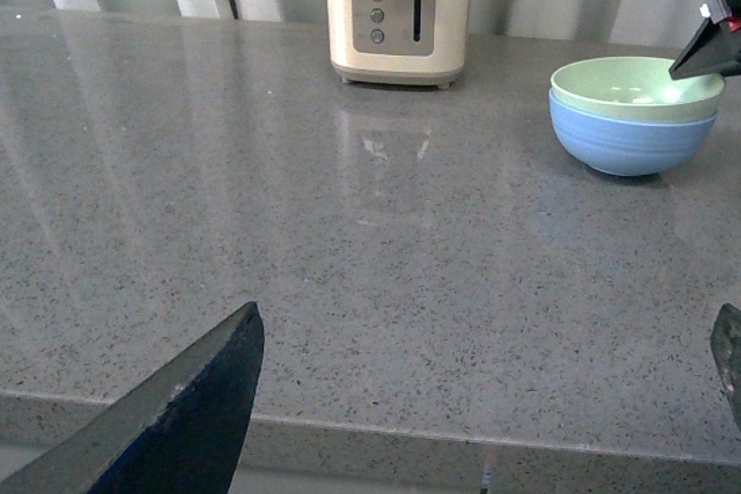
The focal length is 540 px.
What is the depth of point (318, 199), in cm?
40.5
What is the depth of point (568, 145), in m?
0.430
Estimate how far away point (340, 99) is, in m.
0.578
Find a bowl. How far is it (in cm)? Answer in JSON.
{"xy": [636, 90], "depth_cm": 47.1}
